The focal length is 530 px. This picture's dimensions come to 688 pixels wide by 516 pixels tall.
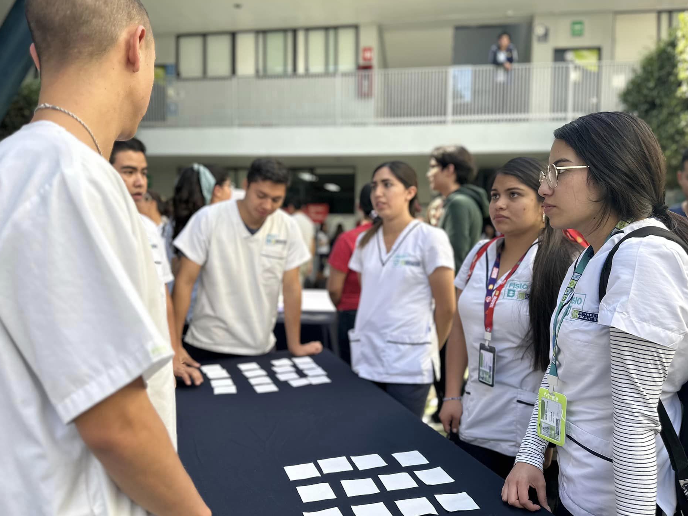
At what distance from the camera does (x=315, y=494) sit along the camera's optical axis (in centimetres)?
137

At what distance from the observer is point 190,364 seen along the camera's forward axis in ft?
8.63

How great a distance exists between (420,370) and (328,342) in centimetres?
161

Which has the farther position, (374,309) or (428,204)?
(428,204)

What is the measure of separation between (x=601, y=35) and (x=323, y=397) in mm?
11313

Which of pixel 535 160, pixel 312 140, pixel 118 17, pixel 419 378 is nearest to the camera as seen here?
pixel 118 17

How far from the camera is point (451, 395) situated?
2.15 m

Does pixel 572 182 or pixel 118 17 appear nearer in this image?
pixel 118 17

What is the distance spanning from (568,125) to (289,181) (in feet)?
6.23

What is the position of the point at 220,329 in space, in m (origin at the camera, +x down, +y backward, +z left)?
(0.40, -2.94, 0.68)

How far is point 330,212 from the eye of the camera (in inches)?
524

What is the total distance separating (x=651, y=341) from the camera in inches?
41.4

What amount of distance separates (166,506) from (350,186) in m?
12.5

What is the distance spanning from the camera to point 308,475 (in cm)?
148

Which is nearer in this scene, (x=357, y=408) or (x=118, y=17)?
(x=118, y=17)

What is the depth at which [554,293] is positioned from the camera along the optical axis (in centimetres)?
169

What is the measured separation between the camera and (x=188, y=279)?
2.86 metres

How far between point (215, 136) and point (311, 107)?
2194mm

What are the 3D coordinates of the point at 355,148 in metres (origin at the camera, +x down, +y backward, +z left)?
(-2.31, -11.03, -0.25)

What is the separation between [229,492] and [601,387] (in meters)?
0.97

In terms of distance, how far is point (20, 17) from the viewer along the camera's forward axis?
305cm

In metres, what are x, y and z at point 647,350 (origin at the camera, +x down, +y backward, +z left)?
(0.19, -1.07, -0.62)

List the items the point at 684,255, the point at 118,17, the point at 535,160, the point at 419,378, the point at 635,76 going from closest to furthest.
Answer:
the point at 118,17
the point at 684,255
the point at 535,160
the point at 419,378
the point at 635,76
